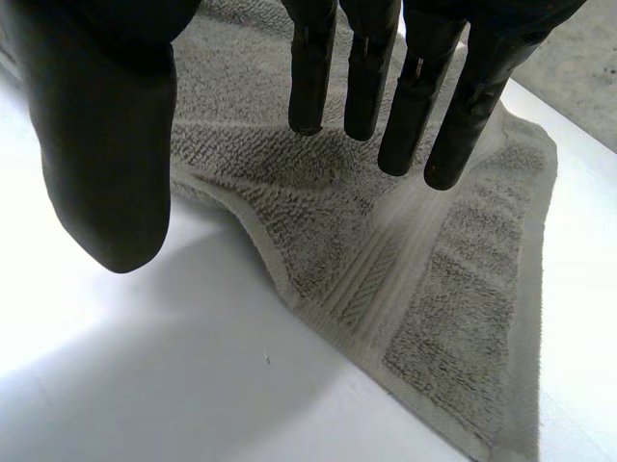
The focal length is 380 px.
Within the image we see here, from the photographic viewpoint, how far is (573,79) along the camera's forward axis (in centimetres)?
55.6

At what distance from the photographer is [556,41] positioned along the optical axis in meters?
0.555

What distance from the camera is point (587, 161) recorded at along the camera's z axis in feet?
1.586

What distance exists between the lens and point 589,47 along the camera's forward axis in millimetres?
533

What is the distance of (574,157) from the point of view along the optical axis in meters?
0.475

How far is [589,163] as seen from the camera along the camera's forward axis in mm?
481

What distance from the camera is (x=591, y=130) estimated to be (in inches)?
21.98

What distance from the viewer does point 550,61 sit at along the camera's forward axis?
0.567 metres
